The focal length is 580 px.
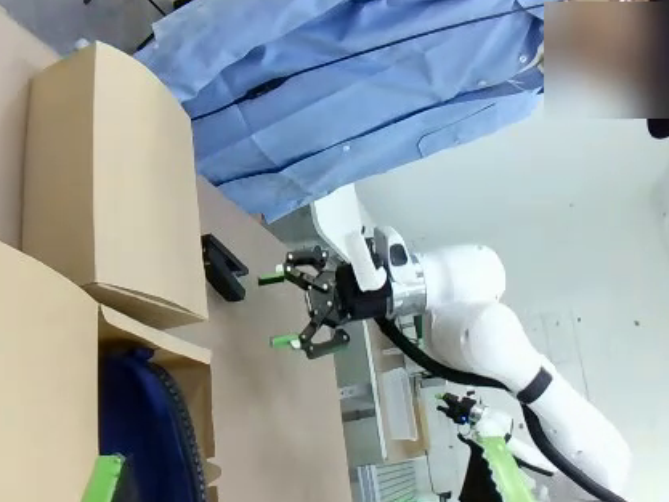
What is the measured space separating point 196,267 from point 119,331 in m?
0.14

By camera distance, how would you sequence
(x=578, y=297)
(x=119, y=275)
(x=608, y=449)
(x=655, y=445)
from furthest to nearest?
(x=578, y=297)
(x=655, y=445)
(x=608, y=449)
(x=119, y=275)

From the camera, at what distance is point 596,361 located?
11.205 ft

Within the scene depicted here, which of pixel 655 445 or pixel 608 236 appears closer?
pixel 655 445

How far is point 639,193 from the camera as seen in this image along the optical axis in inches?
146.37

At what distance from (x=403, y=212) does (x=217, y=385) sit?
330.2 cm

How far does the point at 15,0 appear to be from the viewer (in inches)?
68.15

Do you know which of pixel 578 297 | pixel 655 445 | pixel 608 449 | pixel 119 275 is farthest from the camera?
pixel 578 297

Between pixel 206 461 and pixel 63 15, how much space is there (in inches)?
81.71

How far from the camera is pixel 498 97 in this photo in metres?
0.90

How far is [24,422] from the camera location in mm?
288

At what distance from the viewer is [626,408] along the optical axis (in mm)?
3214

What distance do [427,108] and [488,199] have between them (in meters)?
3.08

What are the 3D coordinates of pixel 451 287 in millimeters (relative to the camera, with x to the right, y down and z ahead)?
(160, 48, 785)

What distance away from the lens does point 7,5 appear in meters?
1.69

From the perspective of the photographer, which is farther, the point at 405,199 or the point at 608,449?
the point at 405,199

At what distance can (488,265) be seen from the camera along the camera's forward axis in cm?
80.9

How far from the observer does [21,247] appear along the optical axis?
1.491ft

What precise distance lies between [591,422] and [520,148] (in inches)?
116.77

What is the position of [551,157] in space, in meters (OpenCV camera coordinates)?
(1.382, -0.609, 3.525)

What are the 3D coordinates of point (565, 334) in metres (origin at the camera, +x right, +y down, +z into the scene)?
(1.508, 0.509, 3.561)

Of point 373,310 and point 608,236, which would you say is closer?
point 373,310

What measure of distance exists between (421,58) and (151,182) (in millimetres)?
474
